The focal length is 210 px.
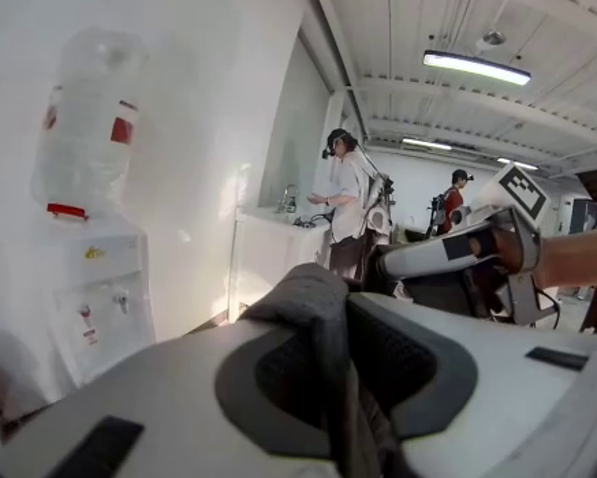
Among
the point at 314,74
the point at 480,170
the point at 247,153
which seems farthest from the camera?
the point at 480,170

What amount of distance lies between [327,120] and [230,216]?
7.817 feet

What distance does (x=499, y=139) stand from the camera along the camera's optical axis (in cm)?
274.5

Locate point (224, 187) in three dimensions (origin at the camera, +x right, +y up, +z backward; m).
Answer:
(-0.432, 0.284, -1.149)

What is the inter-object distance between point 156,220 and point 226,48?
90.5 cm

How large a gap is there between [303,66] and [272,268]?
2058 millimetres

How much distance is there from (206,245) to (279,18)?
5.202 ft

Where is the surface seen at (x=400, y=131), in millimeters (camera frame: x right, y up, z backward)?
(2169, 2250, -3630)

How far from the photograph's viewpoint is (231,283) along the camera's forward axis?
56.35 inches

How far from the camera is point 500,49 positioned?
2.898 feet

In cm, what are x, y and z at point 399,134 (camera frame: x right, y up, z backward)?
(221.4, 226.8, -378.3)

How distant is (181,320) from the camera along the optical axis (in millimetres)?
1092

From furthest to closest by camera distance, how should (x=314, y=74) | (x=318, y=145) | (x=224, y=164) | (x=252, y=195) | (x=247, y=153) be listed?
1. (x=318, y=145)
2. (x=314, y=74)
3. (x=252, y=195)
4. (x=247, y=153)
5. (x=224, y=164)

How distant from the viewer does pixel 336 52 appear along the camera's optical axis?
183.4cm

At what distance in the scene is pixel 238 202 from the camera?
1295mm

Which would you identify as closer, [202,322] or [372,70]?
[202,322]

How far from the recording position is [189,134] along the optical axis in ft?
2.695

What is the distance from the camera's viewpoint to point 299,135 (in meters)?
2.135

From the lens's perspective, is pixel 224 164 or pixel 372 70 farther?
pixel 372 70

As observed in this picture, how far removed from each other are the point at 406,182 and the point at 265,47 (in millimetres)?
4247

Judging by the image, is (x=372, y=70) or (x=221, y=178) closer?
(x=221, y=178)

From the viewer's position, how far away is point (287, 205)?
1.760 metres

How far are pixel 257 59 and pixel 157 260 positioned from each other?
124.4cm
